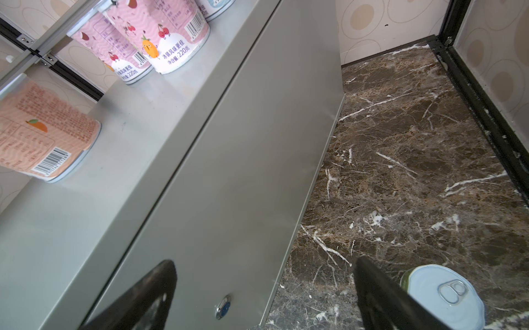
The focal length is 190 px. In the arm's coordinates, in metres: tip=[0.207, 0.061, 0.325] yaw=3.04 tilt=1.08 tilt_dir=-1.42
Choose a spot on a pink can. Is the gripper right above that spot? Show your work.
Pink can: pixel (94, 31)
Spot straight below the gripper: (334, 281)
Error right in the picture ~ -0.144 m
Error up in the picture ~ 0.194 m
Picture right, in the arm's axes = (cos(yaw), sin(yaw)) = (cos(3.04), sin(3.04)) = (-0.995, 0.101)
Picture up, in the arm's axes = (-sin(yaw), cos(yaw)) = (-0.101, -0.995)
Move = error right * picture right + error up * picture up = -0.144 * (-0.995, 0.101) + 0.194 * (-0.101, -0.995) = (0.124, -0.208) m
Target = tip + move = (0.207, 0.061) + (0.124, -0.208) = (0.331, -0.147) m
Length of the move = sqrt(0.124**2 + (-0.208)**2) = 0.242 m
Lined up (within 0.02 m)? 0.242 >= 0.02, so no
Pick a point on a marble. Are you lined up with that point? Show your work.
Marble: pixel (416, 200)
Spot straight below the gripper: (334, 281)
Error right in the picture ~ 0.172 m
Error up in the picture ~ 0.122 m
Picture right, in the arm's axes = (cos(yaw), sin(yaw)) = (cos(3.04), sin(3.04)) = (-0.995, 0.101)
Picture up, in the arm's axes = (-sin(yaw), cos(yaw)) = (-0.101, -0.995)
Move = error right * picture right + error up * picture up = 0.172 * (-0.995, 0.101) + 0.122 * (-0.101, -0.995) = (-0.183, -0.104) m
Target = tip + move = (0.207, 0.061) + (-0.183, -0.104) = (0.024, -0.043) m
Length of the move = sqrt((-0.183)**2 + (-0.104)**2) = 0.210 m
Lined up (within 0.02 m)? 0.210 >= 0.02, so no
